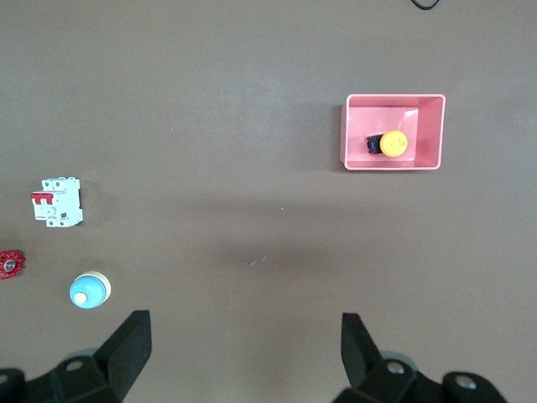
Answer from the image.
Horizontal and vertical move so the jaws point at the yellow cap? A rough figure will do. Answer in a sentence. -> Correction is 0.19 m to the right and 0.11 m up.
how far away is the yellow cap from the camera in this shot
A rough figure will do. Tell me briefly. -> Maybe 0.47 m.
